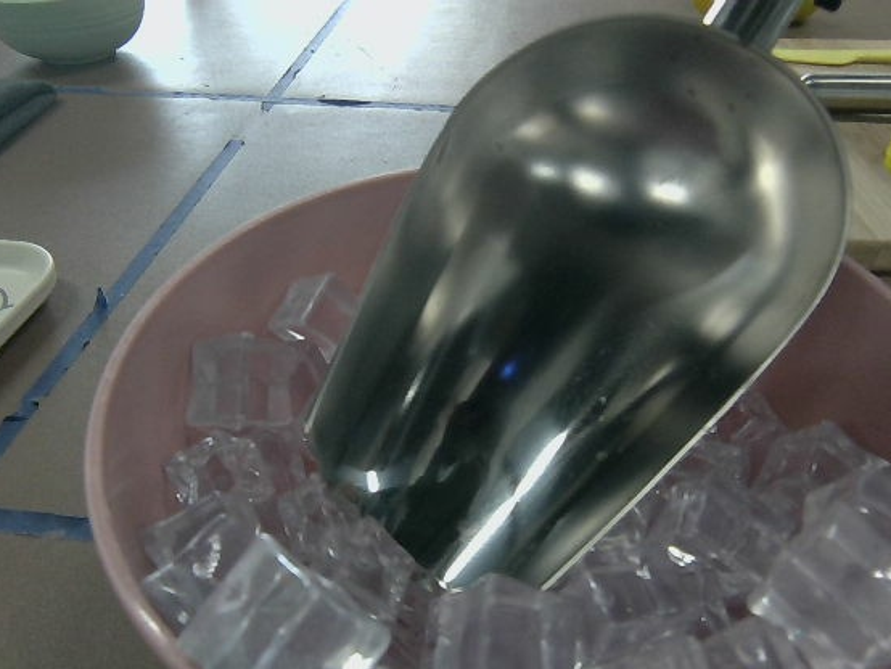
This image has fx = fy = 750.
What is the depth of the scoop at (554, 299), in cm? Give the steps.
Physical size ≈ 12.9 cm
Opposite edges: (365, 510), (771, 58)
Size in the image = √((771 - 365)² + (510 - 58)²) = 608 px
Depth = focal length × physical size / size in the image = 750 × 12.9 / 608 = 15.9 cm
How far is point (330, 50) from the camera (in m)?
0.642
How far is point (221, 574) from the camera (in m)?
0.159
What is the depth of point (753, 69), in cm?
15.1
